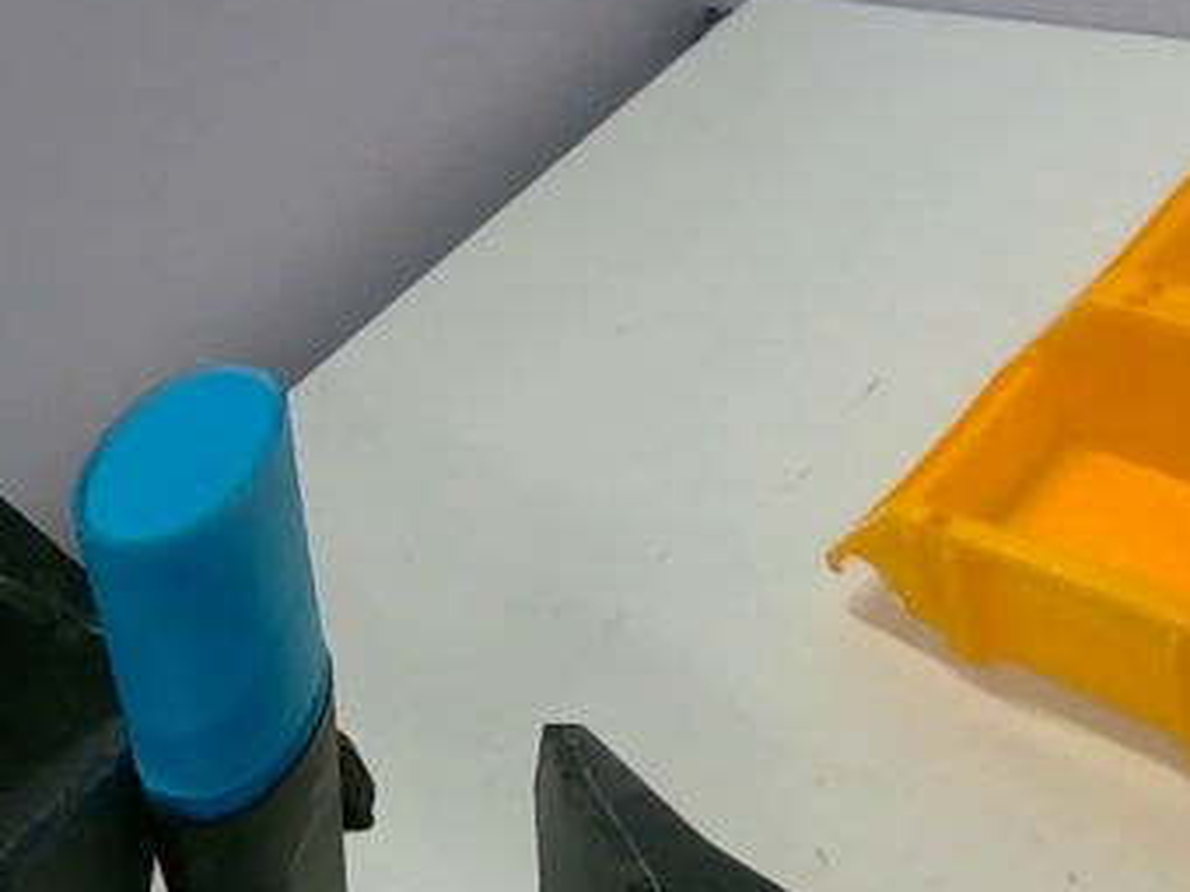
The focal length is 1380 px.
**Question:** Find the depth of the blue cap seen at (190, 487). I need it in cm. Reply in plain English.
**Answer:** The blue cap seen at (190, 487) lies at roughly 11.1 cm from the camera.

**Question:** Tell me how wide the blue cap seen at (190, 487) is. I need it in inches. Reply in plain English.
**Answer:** From the image, the width of the blue cap seen at (190, 487) is estimated at 0.7 in.

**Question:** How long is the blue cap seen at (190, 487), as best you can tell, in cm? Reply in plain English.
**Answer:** Measured end to end, the blue cap seen at (190, 487) is approximately 4.1 cm.

